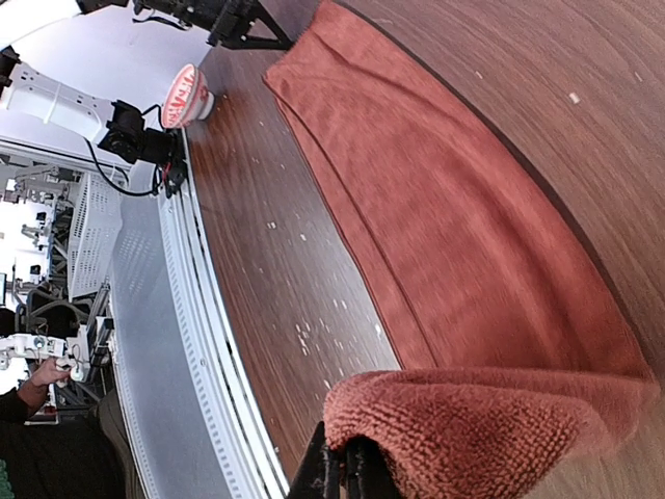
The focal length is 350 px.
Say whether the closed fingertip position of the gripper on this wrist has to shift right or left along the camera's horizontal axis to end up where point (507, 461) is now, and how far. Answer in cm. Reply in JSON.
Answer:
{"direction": "right", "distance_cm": 4.5}

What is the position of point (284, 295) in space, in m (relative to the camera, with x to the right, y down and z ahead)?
(-0.054, 0.049, 0.351)

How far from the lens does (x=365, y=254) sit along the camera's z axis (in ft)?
0.958

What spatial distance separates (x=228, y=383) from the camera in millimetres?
399

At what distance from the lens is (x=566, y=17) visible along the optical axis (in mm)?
192

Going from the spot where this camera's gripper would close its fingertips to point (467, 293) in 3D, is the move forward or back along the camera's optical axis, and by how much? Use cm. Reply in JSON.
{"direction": "forward", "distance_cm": 14.0}

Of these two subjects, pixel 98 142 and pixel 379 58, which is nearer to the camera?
pixel 379 58

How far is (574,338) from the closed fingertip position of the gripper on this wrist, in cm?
17.0

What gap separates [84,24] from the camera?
46.5cm

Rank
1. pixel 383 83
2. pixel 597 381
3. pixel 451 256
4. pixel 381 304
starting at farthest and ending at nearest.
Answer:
pixel 383 83, pixel 381 304, pixel 451 256, pixel 597 381

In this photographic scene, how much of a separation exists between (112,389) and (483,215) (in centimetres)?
108.6

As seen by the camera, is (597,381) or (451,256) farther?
(451,256)

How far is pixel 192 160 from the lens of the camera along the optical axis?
21.15 inches

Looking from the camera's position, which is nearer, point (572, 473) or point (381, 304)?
point (572, 473)

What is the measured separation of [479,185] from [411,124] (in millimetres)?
82

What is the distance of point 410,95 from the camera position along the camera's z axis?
0.917ft

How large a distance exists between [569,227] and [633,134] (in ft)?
0.260

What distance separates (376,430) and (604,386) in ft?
0.525

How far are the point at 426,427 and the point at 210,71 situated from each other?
0.659 meters

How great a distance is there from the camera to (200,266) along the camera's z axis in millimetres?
470

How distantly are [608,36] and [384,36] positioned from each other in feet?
0.680

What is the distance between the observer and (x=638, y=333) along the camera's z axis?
154 mm

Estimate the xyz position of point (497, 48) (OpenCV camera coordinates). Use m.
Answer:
(0.128, -0.159, 0.231)

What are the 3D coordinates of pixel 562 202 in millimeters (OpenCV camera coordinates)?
(146, -29, 195)

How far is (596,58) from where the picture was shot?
0.587ft

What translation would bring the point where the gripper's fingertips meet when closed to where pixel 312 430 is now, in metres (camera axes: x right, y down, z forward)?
(-0.026, 0.120, 0.213)

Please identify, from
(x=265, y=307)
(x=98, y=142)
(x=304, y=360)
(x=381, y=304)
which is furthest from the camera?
(x=98, y=142)
